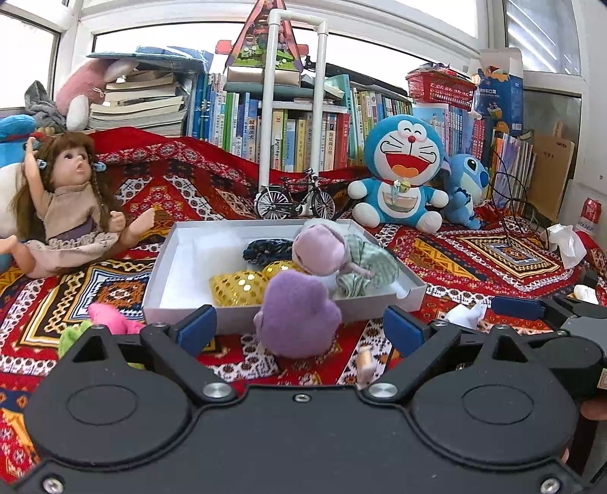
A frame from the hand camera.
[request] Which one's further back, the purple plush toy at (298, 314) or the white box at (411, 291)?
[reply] Farther: the white box
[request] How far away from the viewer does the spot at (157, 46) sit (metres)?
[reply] Depth: 0.554 m.
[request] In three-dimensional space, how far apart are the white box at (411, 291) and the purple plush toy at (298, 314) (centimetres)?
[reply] Best guess: 14.1 cm.
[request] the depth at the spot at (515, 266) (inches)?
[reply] Approximately 17.4 in.
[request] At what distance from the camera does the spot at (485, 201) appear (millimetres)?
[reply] Approximately 700 mm.
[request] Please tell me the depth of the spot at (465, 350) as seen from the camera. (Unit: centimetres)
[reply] Its depth is about 8.1 cm.
